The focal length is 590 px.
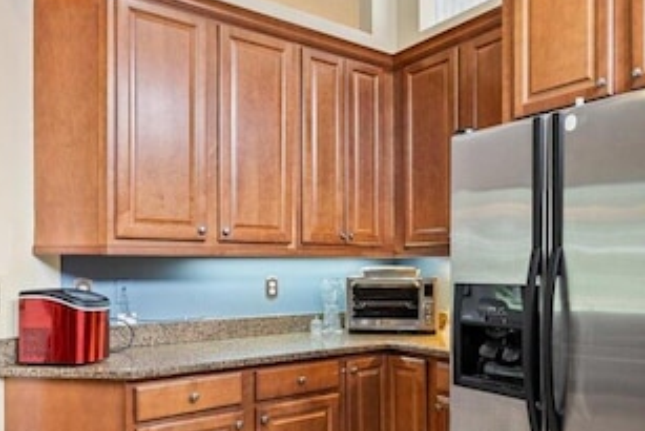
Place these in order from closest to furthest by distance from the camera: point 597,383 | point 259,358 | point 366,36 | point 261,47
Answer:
1. point 597,383
2. point 259,358
3. point 261,47
4. point 366,36

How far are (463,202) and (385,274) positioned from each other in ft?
3.91

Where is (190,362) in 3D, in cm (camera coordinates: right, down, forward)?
(-51, 58, 231)

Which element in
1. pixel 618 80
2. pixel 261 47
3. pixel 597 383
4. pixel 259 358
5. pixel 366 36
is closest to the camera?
pixel 597 383

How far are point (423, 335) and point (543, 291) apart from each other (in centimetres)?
138

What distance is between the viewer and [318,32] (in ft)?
10.3

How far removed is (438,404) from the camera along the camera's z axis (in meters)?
2.61

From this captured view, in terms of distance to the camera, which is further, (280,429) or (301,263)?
(301,263)

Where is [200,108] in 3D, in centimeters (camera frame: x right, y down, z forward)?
(-54, -47, 273)

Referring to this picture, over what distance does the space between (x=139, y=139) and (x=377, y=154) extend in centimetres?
134

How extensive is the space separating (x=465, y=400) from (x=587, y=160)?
36.1 inches

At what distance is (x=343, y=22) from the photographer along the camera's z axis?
4117mm

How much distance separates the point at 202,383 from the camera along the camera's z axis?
231 cm

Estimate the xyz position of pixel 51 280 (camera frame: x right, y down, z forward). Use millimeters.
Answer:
(-1168, 289, 2600)

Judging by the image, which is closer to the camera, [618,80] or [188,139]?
[618,80]

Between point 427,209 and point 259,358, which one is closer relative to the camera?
point 259,358

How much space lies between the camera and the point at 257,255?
115 inches

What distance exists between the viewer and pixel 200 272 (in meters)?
3.08

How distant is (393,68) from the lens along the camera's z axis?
3455 millimetres

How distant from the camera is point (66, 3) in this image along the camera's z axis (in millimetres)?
2518

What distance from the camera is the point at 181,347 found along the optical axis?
2.79 meters

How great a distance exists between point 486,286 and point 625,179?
0.58m

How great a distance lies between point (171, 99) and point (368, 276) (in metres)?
1.34
